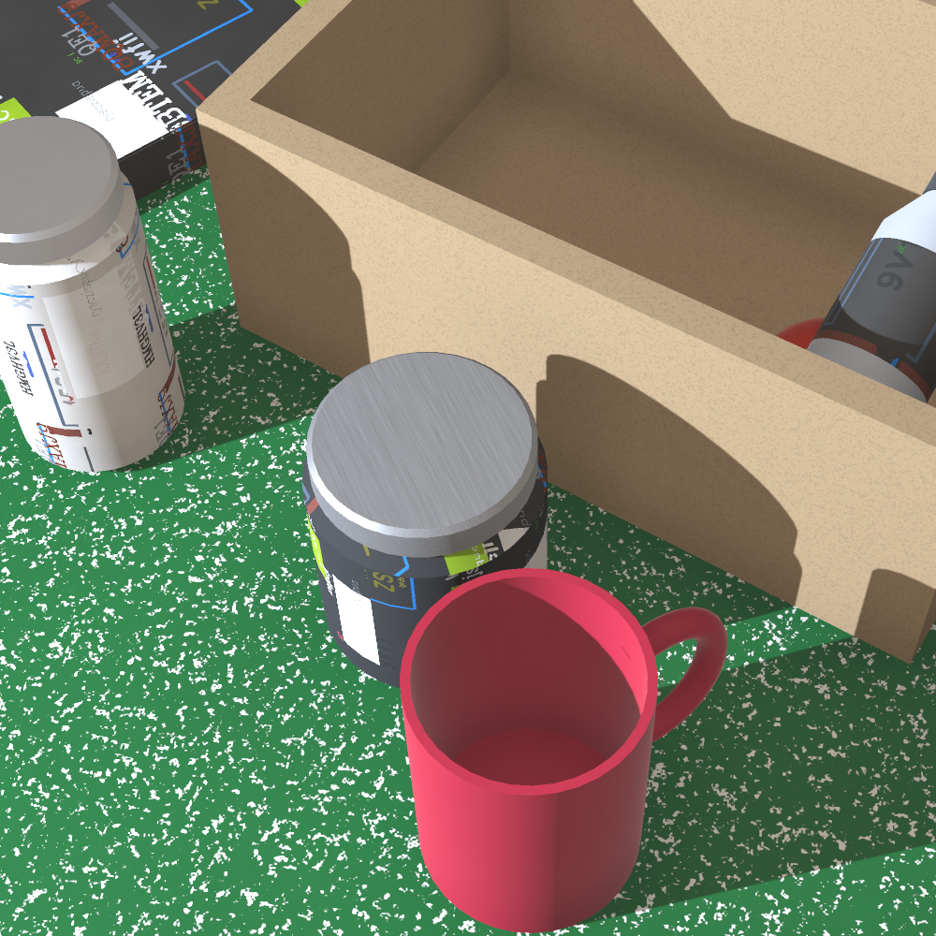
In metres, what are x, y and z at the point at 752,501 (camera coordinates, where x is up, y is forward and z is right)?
(-0.012, 0.617, 0.098)

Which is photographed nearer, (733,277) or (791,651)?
(791,651)

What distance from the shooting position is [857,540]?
598mm

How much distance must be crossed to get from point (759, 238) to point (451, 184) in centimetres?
13.5

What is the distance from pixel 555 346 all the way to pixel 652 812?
0.534 feet

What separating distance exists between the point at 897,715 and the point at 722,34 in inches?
11.34

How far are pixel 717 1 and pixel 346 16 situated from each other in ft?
0.504

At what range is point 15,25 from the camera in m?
0.811

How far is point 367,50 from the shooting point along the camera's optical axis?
27.45 inches

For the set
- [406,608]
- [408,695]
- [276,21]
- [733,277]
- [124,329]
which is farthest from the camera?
[276,21]

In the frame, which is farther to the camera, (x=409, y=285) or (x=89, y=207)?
(x=409, y=285)

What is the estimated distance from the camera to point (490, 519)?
21.93 inches

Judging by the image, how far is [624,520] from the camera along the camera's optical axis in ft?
2.209

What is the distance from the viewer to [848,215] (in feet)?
2.485

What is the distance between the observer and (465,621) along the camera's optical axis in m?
0.549

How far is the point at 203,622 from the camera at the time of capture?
653 millimetres

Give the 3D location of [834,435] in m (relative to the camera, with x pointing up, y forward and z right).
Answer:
(0.010, 0.565, 0.116)
